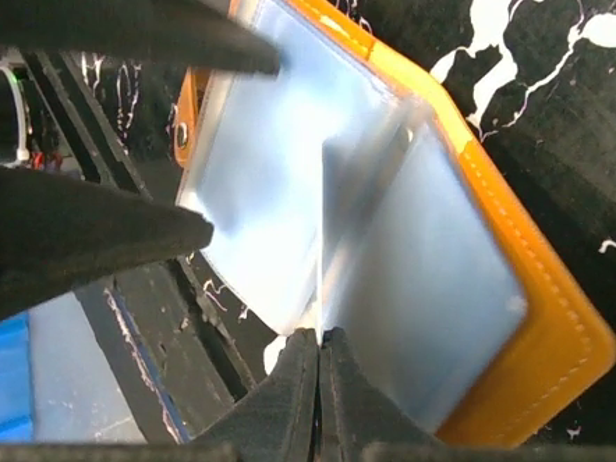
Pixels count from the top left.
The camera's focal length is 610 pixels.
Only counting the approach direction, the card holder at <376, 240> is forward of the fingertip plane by 0.03 m.
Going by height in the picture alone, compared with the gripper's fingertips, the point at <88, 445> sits lower.
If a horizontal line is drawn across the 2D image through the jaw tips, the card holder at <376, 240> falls above it.
